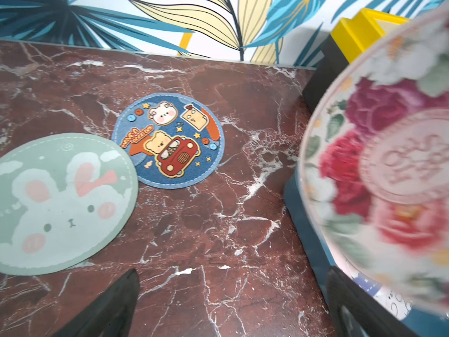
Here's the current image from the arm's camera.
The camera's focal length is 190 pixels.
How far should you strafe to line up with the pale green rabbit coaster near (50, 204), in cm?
left: 23.0cm
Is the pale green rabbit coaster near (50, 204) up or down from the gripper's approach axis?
down
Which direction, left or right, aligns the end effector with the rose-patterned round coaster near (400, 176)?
right
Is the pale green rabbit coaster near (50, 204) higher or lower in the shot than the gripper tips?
higher
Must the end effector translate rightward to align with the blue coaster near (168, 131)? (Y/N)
N
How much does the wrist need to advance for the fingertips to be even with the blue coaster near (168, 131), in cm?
approx. 25.7cm
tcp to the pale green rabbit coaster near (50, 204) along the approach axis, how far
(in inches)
approx. 5.2in
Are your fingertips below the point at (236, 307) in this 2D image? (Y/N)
N
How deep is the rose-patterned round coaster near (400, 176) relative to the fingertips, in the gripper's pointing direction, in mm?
approx. 65mm
